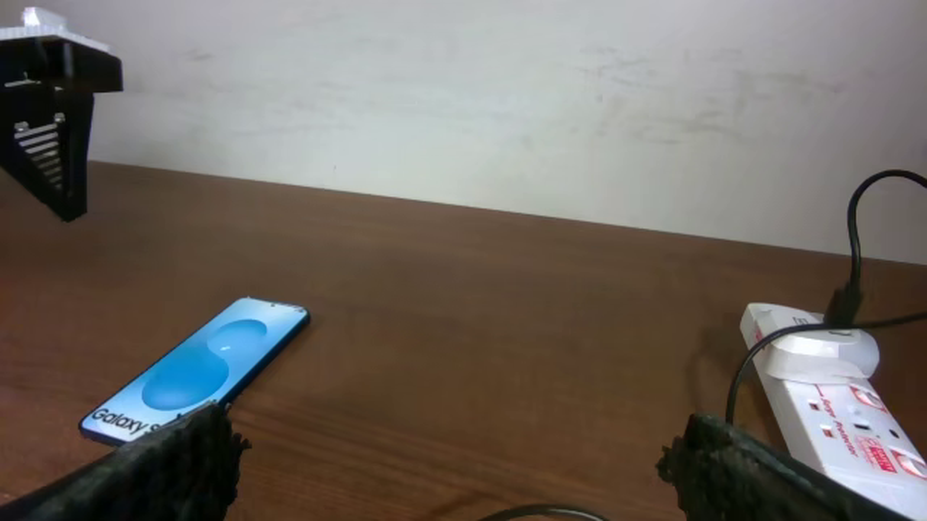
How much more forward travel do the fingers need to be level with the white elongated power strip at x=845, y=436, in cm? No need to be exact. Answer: 14cm more.
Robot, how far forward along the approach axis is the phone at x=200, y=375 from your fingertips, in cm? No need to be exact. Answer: 20cm ahead.
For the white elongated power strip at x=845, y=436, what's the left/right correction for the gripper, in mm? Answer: It comes to 231mm right.
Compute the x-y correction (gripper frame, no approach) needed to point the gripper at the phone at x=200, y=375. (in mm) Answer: The gripper should go 187mm left and 144mm down.
